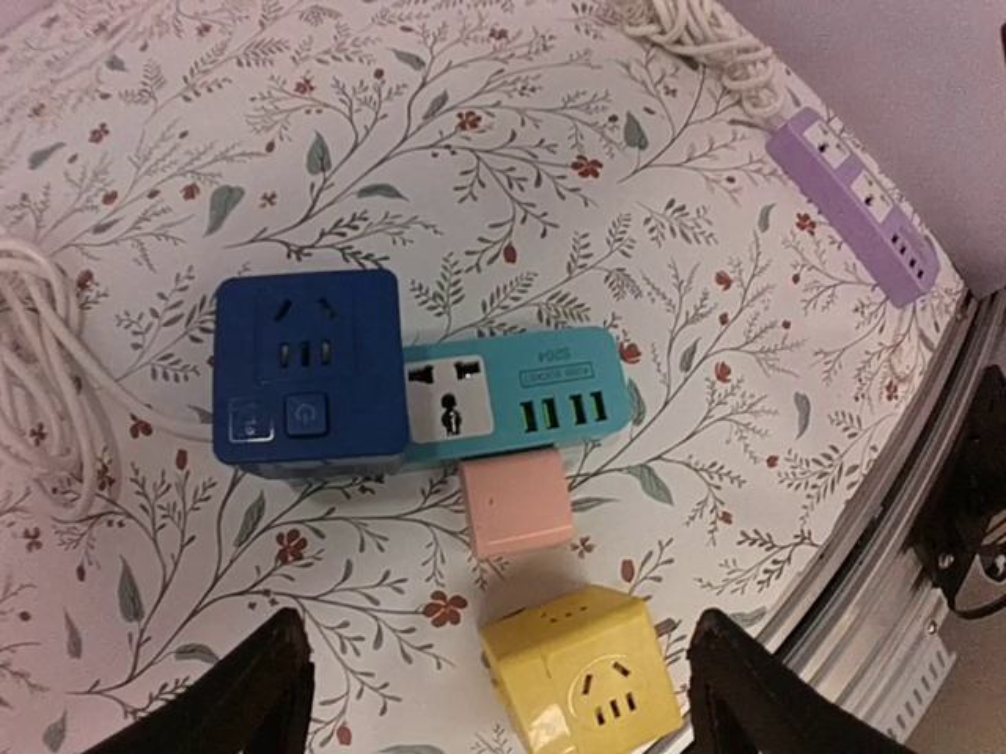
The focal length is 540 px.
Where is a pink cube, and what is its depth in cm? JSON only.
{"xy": [514, 494], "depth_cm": 21.4}
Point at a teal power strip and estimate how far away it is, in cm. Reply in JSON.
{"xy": [488, 396], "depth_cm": 22.0}
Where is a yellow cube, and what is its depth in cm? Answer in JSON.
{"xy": [582, 679], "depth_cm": 16.6}
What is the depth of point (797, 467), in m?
0.27
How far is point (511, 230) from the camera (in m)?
0.28
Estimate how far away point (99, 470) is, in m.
0.21
